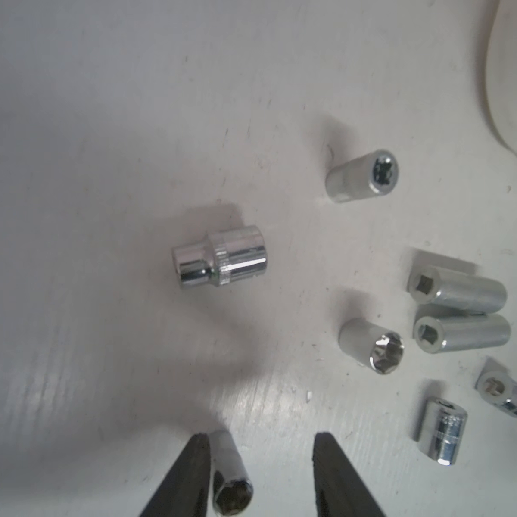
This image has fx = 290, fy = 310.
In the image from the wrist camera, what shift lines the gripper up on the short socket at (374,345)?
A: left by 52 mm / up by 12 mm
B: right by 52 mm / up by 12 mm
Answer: B: right by 52 mm / up by 12 mm
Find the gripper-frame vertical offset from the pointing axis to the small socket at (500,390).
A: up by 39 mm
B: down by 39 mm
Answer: B: down by 39 mm
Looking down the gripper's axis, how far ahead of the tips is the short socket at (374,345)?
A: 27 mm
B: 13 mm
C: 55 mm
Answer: A: 27 mm
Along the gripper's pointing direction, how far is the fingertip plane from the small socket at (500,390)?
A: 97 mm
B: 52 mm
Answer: B: 52 mm
